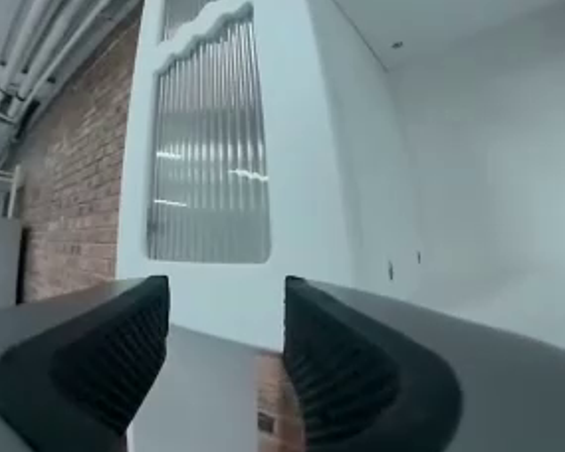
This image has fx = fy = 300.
Looking at the door @ (213, 139) and point (379, 82), the one further back is point (379, 82).
Depth-wise, of point (70, 157) and point (379, 260), the nearer is point (379, 260).
In this photo, of point (28, 110) and point (189, 189), the one closer to the camera is point (189, 189).
Relative to point (181, 34), point (4, 28) is further back by 39 in.
Going straight from point (4, 28) to point (379, 82) covers 105 in.
